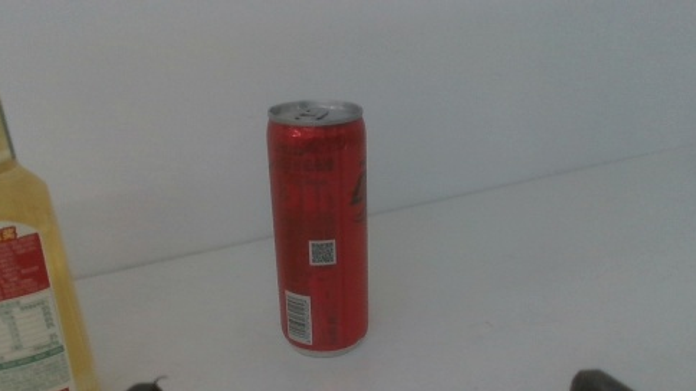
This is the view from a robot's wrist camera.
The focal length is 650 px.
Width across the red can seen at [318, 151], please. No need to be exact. Around 5 cm, I'd say.
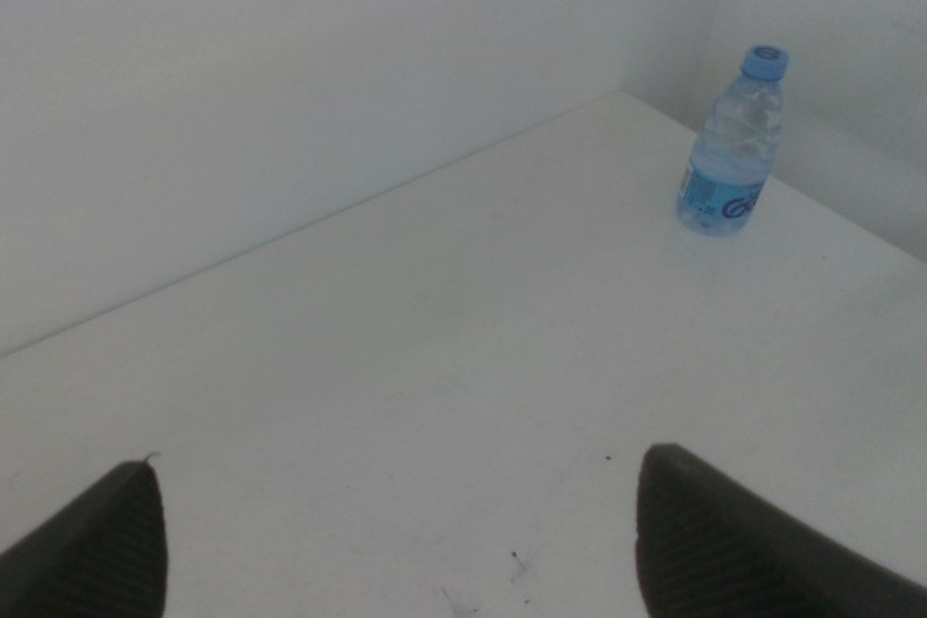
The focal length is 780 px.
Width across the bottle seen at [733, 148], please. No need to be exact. Around 6 cm, I'd say.
